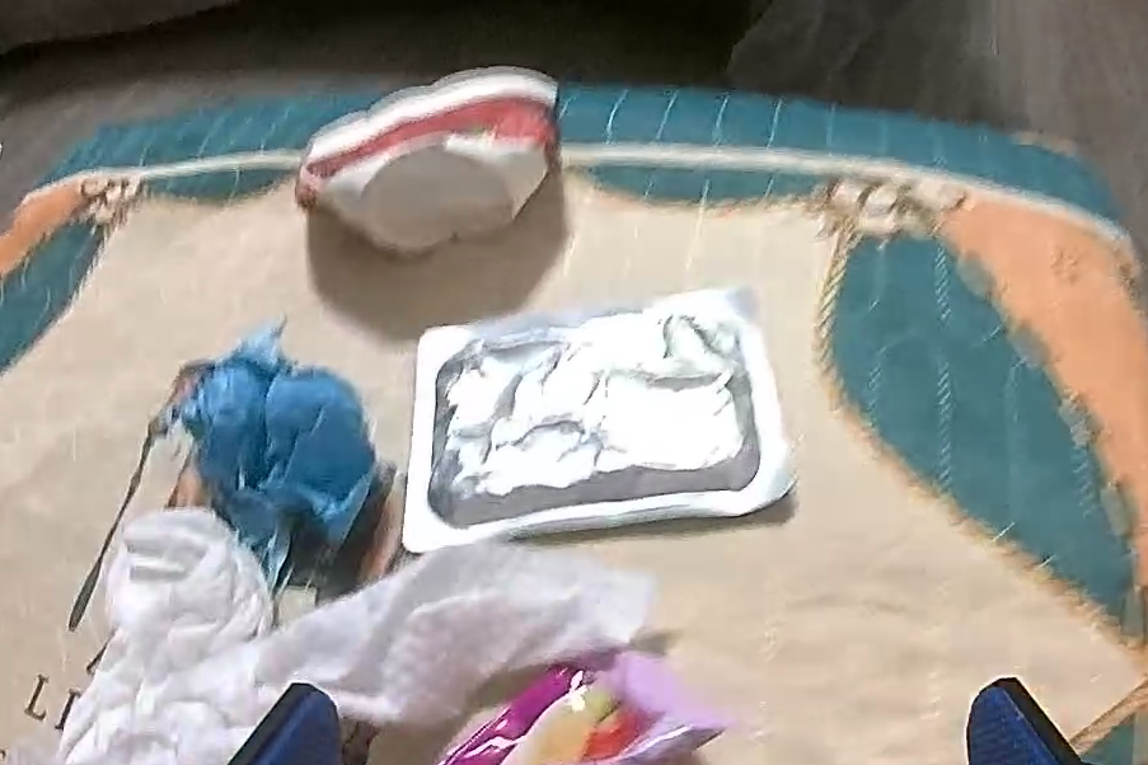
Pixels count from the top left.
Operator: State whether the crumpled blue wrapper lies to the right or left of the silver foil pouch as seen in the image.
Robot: left
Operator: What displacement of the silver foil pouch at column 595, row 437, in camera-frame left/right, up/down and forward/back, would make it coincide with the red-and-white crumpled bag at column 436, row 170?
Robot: left: 48mm, up: 78mm, forward: 17mm
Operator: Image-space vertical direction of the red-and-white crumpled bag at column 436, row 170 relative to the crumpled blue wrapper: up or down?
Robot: up
